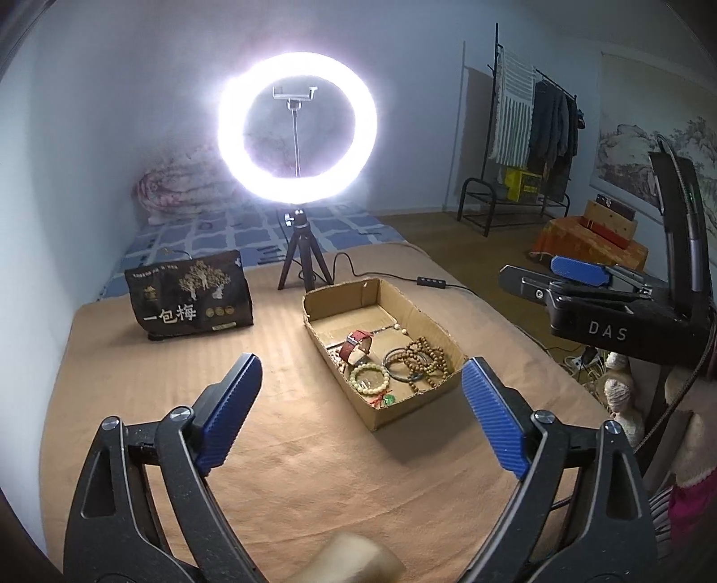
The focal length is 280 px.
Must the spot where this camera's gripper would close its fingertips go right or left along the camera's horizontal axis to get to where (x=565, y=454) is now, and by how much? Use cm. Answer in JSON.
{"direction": "right", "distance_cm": 6.0}

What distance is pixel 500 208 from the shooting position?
7.528 feet

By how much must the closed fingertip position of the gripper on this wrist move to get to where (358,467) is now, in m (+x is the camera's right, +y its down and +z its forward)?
(-0.002, 0.189, 0.153)

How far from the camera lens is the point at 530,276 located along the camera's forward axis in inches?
5.75

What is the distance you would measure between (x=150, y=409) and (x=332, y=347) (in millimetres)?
326

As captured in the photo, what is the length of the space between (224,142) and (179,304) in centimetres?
28.9

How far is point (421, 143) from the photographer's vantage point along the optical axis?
1865 mm

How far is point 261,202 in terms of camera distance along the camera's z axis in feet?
3.830

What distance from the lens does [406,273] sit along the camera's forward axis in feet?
2.260

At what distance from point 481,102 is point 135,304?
260.1cm

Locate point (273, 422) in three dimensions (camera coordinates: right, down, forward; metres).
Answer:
(-0.118, 0.188, 0.328)

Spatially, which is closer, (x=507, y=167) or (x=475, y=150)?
(x=507, y=167)

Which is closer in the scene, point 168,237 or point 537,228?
point 168,237

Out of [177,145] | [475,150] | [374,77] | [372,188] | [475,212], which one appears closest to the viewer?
[177,145]

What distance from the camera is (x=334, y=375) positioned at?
1.326 feet

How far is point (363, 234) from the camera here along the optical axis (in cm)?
90.8

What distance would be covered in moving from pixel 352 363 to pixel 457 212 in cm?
218.5

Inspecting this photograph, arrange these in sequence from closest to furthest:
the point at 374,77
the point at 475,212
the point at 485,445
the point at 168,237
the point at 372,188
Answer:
the point at 485,445 < the point at 168,237 < the point at 374,77 < the point at 372,188 < the point at 475,212

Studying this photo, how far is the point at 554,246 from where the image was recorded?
4.625ft

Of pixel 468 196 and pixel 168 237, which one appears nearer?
pixel 168 237

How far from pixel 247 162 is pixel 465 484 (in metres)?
0.563

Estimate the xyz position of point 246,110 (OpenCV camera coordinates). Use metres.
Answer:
(-0.178, -0.272, 0.345)

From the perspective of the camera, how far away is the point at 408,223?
1959mm

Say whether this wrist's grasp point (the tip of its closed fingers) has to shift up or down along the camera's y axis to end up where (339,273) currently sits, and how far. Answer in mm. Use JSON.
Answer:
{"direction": "up", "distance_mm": 58}

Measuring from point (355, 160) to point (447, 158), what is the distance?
6.282 ft

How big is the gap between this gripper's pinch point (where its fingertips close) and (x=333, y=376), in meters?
0.299

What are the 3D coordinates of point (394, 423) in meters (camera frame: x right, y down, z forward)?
(0.047, 0.190, 0.340)
